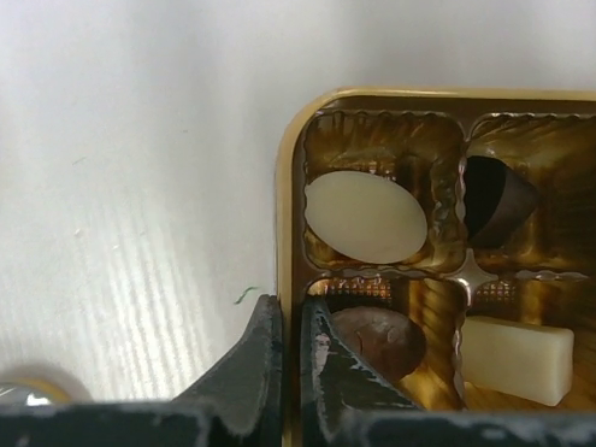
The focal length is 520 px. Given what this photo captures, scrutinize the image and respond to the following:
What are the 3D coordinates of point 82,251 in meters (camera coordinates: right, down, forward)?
(-0.075, 0.010, 0.180)

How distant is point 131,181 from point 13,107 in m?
0.046

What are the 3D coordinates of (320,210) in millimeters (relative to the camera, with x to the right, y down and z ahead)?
(7, -4, 159)

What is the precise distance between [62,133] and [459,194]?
132mm

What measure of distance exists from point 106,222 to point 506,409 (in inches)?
5.65

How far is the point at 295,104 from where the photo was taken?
18.1 centimetres

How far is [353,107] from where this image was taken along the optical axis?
0.459 ft

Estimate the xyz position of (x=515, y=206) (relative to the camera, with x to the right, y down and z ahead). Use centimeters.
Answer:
(6.6, -0.5, 15.6)

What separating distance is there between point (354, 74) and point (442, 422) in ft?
0.536

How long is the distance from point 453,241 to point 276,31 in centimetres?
9.2

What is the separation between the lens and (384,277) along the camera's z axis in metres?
0.156

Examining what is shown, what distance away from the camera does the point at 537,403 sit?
0.151 m

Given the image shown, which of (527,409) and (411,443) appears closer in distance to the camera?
(411,443)

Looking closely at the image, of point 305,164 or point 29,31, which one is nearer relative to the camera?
point 305,164

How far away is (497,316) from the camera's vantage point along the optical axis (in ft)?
0.528

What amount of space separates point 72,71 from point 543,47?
0.164 metres

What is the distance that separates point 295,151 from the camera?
0.139m

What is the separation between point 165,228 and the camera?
181 millimetres

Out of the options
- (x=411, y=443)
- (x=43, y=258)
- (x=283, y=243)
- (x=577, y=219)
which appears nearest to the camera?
(x=411, y=443)

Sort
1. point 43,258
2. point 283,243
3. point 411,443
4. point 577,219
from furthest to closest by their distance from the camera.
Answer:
point 43,258
point 577,219
point 283,243
point 411,443

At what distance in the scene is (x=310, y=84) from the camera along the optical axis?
18.2 cm

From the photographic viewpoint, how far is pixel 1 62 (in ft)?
0.577

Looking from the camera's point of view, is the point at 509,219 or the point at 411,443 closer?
the point at 411,443
